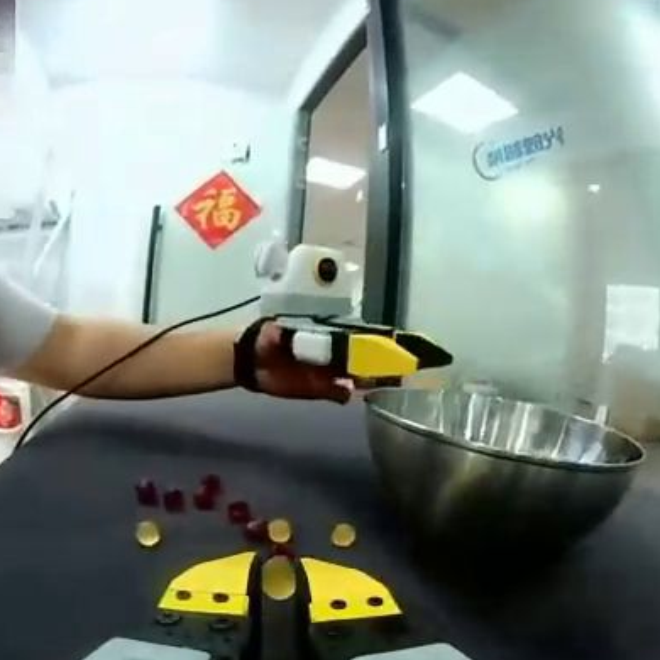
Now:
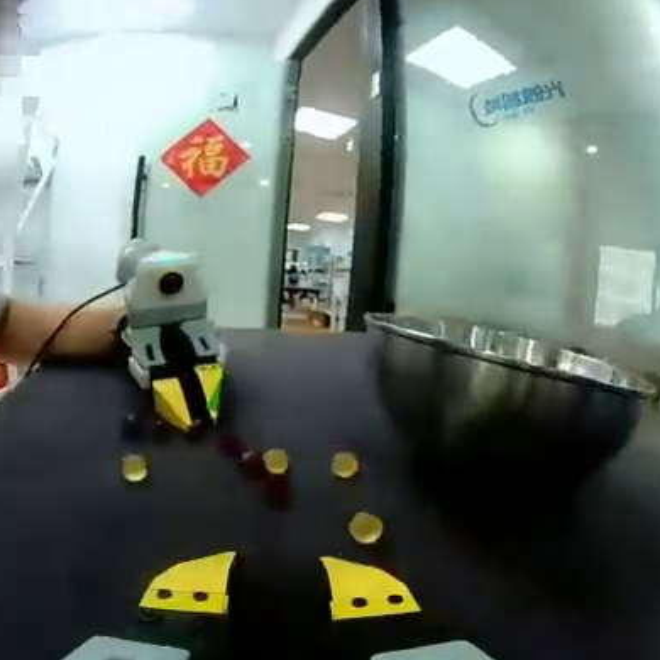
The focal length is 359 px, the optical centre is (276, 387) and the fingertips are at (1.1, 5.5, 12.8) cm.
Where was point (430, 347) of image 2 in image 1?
[422, 437]
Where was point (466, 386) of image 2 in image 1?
[455, 474]
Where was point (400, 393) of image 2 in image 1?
[395, 473]
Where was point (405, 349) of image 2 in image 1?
[400, 435]
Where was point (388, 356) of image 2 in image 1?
[384, 440]
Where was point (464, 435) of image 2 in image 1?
[454, 514]
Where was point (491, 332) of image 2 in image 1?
[489, 399]
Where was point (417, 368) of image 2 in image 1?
[410, 454]
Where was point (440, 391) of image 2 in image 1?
[431, 474]
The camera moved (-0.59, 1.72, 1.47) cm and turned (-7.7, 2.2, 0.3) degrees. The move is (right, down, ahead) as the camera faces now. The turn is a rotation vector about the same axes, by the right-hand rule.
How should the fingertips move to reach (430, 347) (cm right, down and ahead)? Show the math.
Same point in image 1: (422, 437)
Lens distortion: too large to triangulate
Depth by eye ≈ 14.6 cm
Right of the camera ≈ 6.7 cm
Down from the camera ≈ -1.7 cm
From the fingertips = (right, down, depth) - fingertips = (6.7, -1.7, 14.6) - (1.1, 5.5, 12.8) = (5.6, -7.2, 1.8) cm
Between the fingers? no
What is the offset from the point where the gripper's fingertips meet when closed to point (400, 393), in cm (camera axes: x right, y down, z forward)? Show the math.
Same point in image 1: (395, 473)
Lens distortion: too large to triangulate
Depth by eye ≈ 17.7 cm
Right of the camera ≈ 6.3 cm
Down from the camera ≈ 0.3 cm
From the fingertips = (right, down, depth) - fingertips = (6.3, 0.3, 17.7) - (1.1, 5.5, 12.8) = (5.2, -5.2, 4.9) cm
Between the fingers? no
